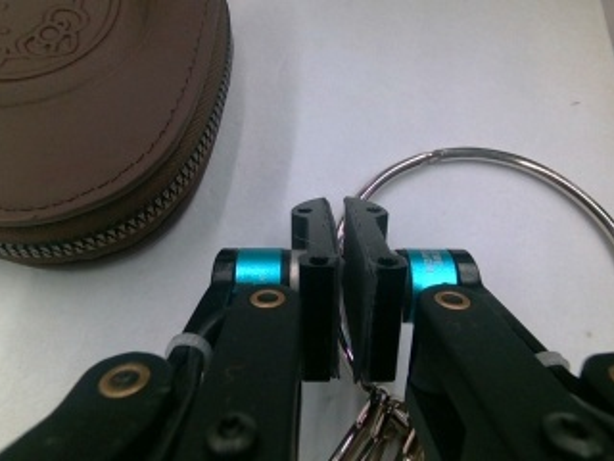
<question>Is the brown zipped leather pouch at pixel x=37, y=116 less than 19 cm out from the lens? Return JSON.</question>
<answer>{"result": true}</answer>
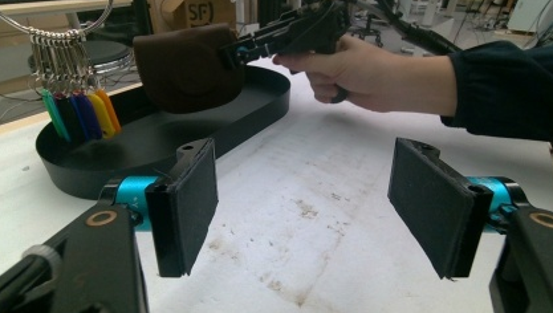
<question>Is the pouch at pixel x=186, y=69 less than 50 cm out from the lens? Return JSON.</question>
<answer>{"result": true}</answer>
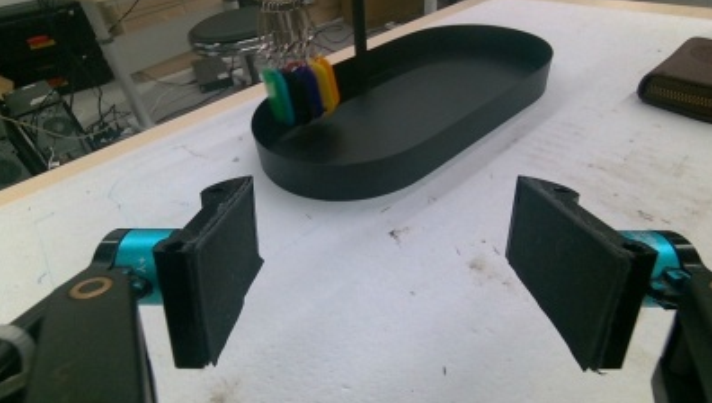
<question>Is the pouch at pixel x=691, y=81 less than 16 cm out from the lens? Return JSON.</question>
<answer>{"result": false}</answer>
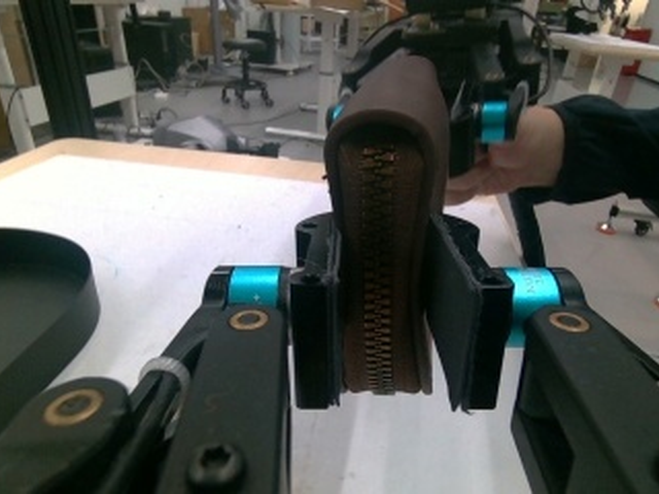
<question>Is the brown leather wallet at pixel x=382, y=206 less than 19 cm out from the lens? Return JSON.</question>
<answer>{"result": true}</answer>
